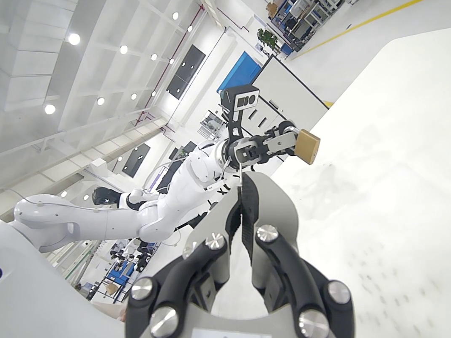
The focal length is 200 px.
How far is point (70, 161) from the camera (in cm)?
478.8
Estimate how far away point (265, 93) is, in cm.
214.4
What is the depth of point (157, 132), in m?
6.03
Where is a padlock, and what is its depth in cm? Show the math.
Location: (307, 146)
Edges: (301, 159), (311, 134)
Apparent span = √((311 − 301)² + (159 − 134)²) = 27 px
True span ≈ 3.9 cm
Distance from the camera = focal length × true span / apparent span = 200 × 3.9 / 27 = 28.9 cm
